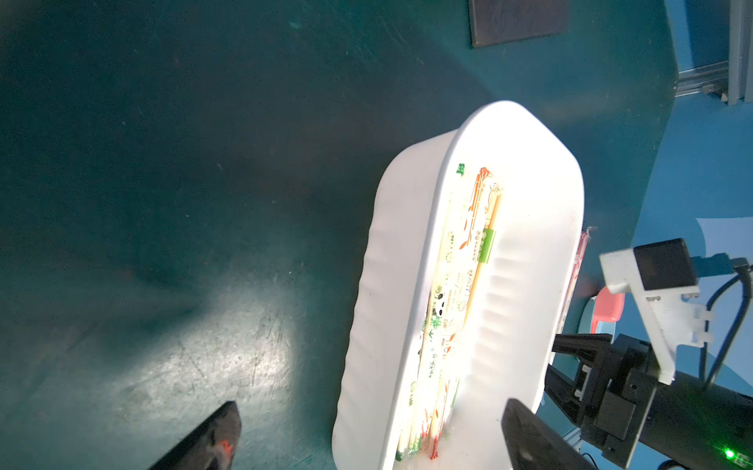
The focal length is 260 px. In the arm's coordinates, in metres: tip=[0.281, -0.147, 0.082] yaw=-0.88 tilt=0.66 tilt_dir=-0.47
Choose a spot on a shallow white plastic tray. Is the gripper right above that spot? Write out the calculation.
Shallow white plastic tray: pixel (508, 142)
Going straight down, the gripper lands at: (303, 317)
Offset right in the picture: about 0.122 m
Offset up in the picture: about 0.093 m
Picture right, in the arm's axes = (cos(yaw), sin(yaw)) = (cos(-0.88), sin(-0.88)) = (0.637, -0.771)
Picture up, in the arm's axes = (-sin(yaw), cos(yaw)) = (0.771, 0.637)
Move = offset right * picture right + offset up * picture up = 0.122 * (0.637, -0.771) + 0.093 * (0.771, 0.637) = (0.149, -0.035) m
Goal = tip + move = (0.281, -0.147) + (0.149, -0.035) = (0.430, -0.182) m
Distance to move = sqrt(0.149^2 + (-0.035)^2) = 0.153 m
Lined up (within 0.02 m)? 0.153 >= 0.02, so no
